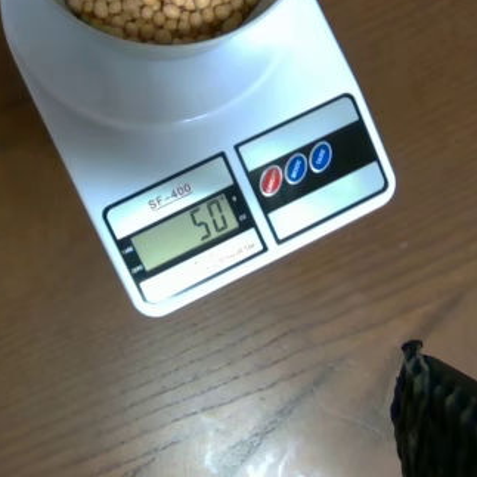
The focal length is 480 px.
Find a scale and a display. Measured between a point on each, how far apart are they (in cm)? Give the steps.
Scale: pixel (219, 143), depth ≈ 23.9 cm
Display: pixel (203, 223), depth ≈ 24.0 cm
Gap across the image ≈ 4.0 cm
Depth gap = 24.0 - 23.9 = 0.1 cm
Straight-line distance = √(gap across the image² + depth gap²) = √(4.0² + 0.1²) = 4.0 cm
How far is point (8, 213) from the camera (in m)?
0.25
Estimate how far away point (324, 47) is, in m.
0.24
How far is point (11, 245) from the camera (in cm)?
25.2
